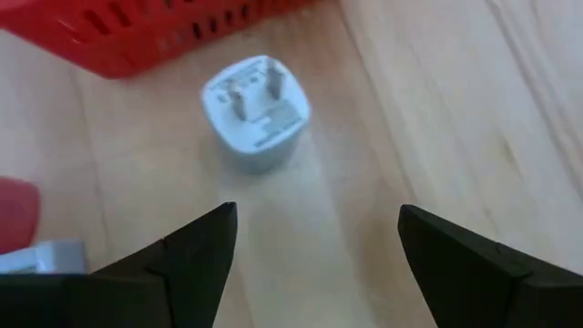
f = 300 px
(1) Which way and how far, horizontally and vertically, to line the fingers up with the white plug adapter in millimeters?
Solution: Left: 21 mm, up: 39 mm
